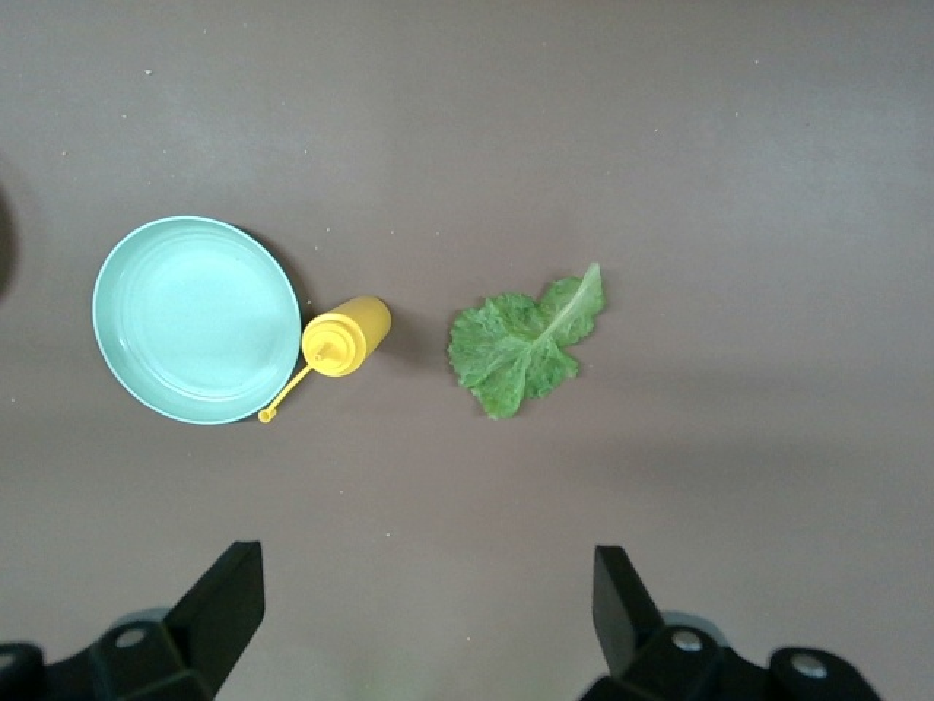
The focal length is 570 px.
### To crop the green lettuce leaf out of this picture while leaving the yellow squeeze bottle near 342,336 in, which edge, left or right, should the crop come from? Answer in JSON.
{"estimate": "right"}

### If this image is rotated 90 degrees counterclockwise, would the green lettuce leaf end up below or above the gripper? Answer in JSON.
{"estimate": "above"}

